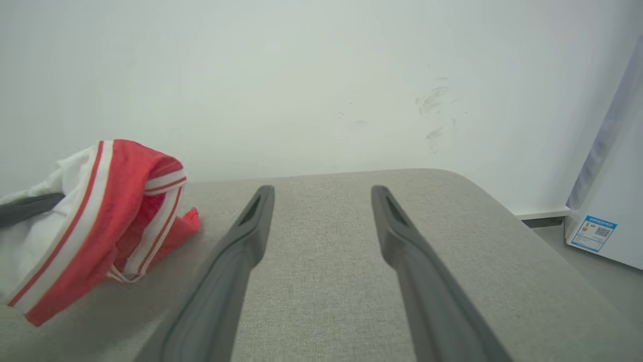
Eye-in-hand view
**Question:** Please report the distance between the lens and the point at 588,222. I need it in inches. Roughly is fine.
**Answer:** 25

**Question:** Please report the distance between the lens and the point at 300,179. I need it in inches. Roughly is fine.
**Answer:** 20

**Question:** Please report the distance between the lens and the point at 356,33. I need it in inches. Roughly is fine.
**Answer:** 22

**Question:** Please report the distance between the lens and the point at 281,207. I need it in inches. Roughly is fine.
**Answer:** 16

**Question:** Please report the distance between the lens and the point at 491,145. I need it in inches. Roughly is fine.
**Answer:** 27

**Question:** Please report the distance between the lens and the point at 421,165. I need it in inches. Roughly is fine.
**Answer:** 28

